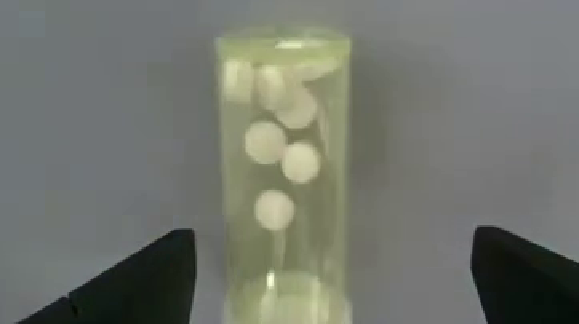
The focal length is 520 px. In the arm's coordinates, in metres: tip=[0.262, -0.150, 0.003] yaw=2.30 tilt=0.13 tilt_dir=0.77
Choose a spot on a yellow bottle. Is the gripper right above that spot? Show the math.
Yellow bottle: at (287, 195)
Where the gripper would land: (348, 257)
Gap right in the picture: about -0.013 m
Gap up in the picture: about 0.016 m
Picture right, in the arm's axes = (cos(yaw), sin(yaw)) = (cos(2.30), sin(2.30)) = (-0.666, 0.746)
Picture up, in the arm's axes = (-sin(yaw), cos(yaw)) = (-0.746, -0.666)
Move = gap right * picture right + gap up * picture up = -0.013 * (-0.666, 0.746) + 0.016 * (-0.746, -0.666) = (-0.003, -0.020) m
Goal = tip + move = (0.262, -0.150) + (-0.003, -0.020) = (0.259, -0.170) m
Distance to move = sqrt((-0.003)^2 + (-0.020)^2) = 0.02022 m
Lined up (within 0.02 m)? 0.02022 >= 0.02, so no
